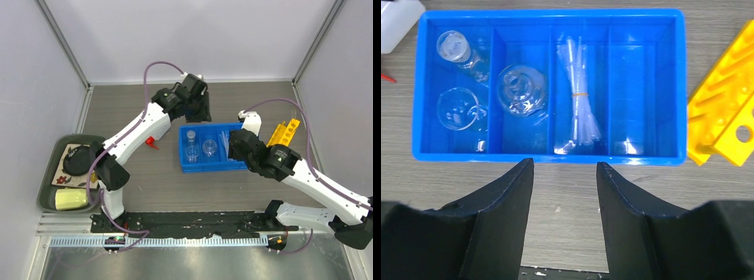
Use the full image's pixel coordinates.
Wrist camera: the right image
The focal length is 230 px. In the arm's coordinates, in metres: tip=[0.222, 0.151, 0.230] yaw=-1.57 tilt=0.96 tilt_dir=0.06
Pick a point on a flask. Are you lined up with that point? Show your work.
Flask: pixel (521, 87)
Going straight down, the gripper lands at: (573, 163)
Gap right in the picture: about -0.069 m
Gap up in the picture: about 0.095 m
Picture right, in the arm's axes = (cos(yaw), sin(yaw)) = (cos(-1.57), sin(-1.57)) = (0.001, -1.000)
Picture up, in the arm's axes = (-sin(yaw), cos(yaw)) = (1.000, 0.001)
Move = gap right * picture right + gap up * picture up = -0.069 * (0.001, -1.000) + 0.095 * (1.000, 0.001) = (0.095, 0.069) m
Target = tip + move = (0.222, 0.151) + (0.095, 0.069) = (0.317, 0.220) m
Distance to move = sqrt(0.095^2 + 0.069^2) = 0.117 m
Lined up (within 0.02 m)? 0.117 >= 0.02, so no
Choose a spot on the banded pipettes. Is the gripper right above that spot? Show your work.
Banded pipettes: pixel (576, 96)
Going straight down, the gripper lands at: (573, 163)
Gap right in the picture: about 0.000 m
Gap up in the picture: about 0.098 m
Picture right, in the arm's axes = (cos(yaw), sin(yaw)) = (cos(-1.57), sin(-1.57)) = (0.001, -1.000)
Picture up, in the arm's axes = (-sin(yaw), cos(yaw)) = (1.000, 0.001)
Move = gap right * picture right + gap up * picture up = 0.000 * (0.001, -1.000) + 0.098 * (1.000, 0.001) = (0.098, 0.000) m
Target = tip + move = (0.222, 0.151) + (0.098, 0.000) = (0.320, 0.151) m
Distance to move = sqrt(0.098^2 + 0.000^2) = 0.098 m
Lined up (within 0.02 m)? 0.098 >= 0.02, so no
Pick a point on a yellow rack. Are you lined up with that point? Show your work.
Yellow rack: pixel (722, 125)
Going straight down, the gripper lands at: (573, 163)
Gap right in the picture: about 0.192 m
Gap up in the picture: about 0.051 m
Picture right, in the arm's axes = (cos(yaw), sin(yaw)) = (cos(-1.57), sin(-1.57)) = (0.001, -1.000)
Picture up, in the arm's axes = (-sin(yaw), cos(yaw)) = (1.000, 0.001)
Move = gap right * picture right + gap up * picture up = 0.192 * (0.001, -1.000) + 0.051 * (1.000, 0.001) = (0.051, -0.192) m
Target = tip + move = (0.222, 0.151) + (0.051, -0.192) = (0.273, -0.041) m
Distance to move = sqrt(0.051^2 + (-0.192)^2) = 0.199 m
Lined up (within 0.02 m)? 0.199 >= 0.02, so no
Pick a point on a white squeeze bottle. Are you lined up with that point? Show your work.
White squeeze bottle: pixel (395, 20)
Going straight down, the gripper lands at: (573, 163)
Gap right in the picture: about -0.278 m
Gap up in the picture: about 0.214 m
Picture right, in the arm's axes = (cos(yaw), sin(yaw)) = (cos(-1.57), sin(-1.57)) = (0.001, -1.000)
Picture up, in the arm's axes = (-sin(yaw), cos(yaw)) = (1.000, 0.001)
Move = gap right * picture right + gap up * picture up = -0.278 * (0.001, -1.000) + 0.214 * (1.000, 0.001) = (0.214, 0.278) m
Target = tip + move = (0.222, 0.151) + (0.214, 0.278) = (0.436, 0.429) m
Distance to move = sqrt(0.214^2 + 0.278^2) = 0.351 m
Lined up (within 0.02 m)? 0.351 >= 0.02, so no
